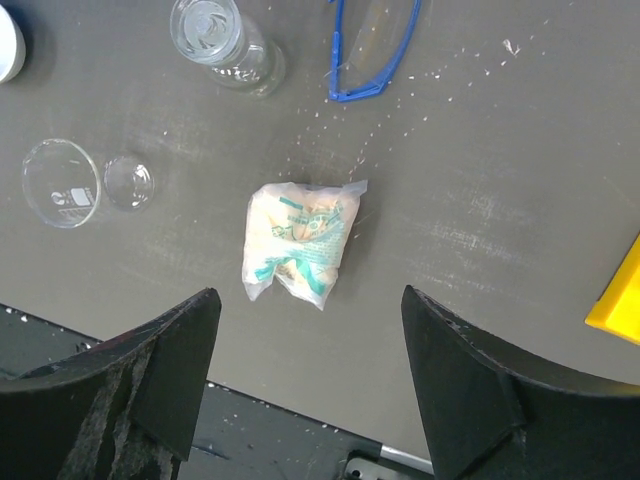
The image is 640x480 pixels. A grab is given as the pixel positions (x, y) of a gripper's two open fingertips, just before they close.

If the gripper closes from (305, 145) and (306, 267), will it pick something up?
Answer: No

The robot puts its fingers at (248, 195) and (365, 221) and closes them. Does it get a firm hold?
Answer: Yes

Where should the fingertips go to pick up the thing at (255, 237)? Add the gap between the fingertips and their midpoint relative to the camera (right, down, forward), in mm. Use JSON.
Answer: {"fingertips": [[241, 228], [359, 249]], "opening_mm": 90, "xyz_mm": [-15, -3, 290]}

